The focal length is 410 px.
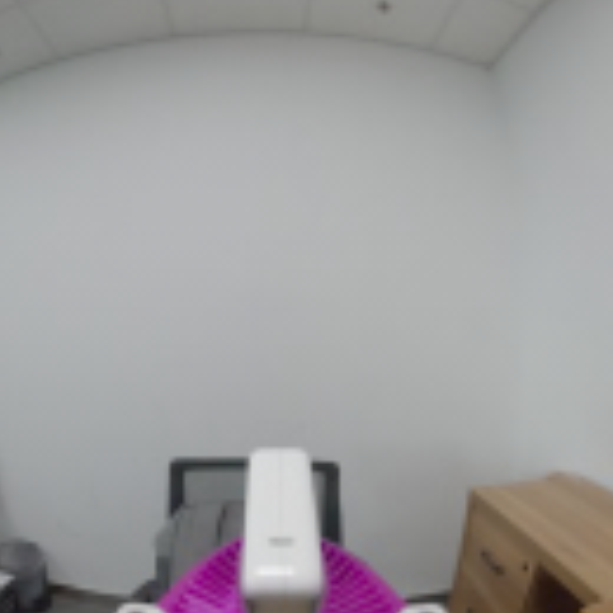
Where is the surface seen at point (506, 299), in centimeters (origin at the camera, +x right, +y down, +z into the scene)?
(81.8, -5.8, 155.4)

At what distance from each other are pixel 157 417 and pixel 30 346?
592mm

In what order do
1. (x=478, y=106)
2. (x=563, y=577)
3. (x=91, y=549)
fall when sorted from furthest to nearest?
1. (x=478, y=106)
2. (x=91, y=549)
3. (x=563, y=577)

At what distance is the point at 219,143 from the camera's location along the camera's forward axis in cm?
145.1

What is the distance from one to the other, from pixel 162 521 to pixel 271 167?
1.382 metres

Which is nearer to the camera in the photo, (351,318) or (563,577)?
(563,577)

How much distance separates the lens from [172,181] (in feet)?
4.670

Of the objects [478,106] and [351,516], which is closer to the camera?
[351,516]

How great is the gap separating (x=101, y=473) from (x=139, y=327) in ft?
1.895

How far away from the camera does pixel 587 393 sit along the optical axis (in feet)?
3.756

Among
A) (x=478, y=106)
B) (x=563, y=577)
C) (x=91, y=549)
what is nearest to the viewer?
(x=563, y=577)

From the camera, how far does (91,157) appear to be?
4.579ft

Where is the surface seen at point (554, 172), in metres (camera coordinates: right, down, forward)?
(0.950, -0.564, 1.320)

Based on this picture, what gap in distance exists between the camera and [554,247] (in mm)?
1366

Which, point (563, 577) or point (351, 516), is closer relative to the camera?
point (563, 577)

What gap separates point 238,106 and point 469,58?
1144 millimetres

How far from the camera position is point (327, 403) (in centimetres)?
143.5

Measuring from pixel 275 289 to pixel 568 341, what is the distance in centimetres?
108.0

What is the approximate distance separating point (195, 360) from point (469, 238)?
3.749ft

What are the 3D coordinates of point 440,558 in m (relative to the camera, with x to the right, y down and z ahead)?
(0.591, 1.029, 1.434)

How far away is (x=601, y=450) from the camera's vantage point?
1028 mm

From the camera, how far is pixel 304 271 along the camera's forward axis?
145.6 cm

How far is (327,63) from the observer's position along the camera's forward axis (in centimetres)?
152.8
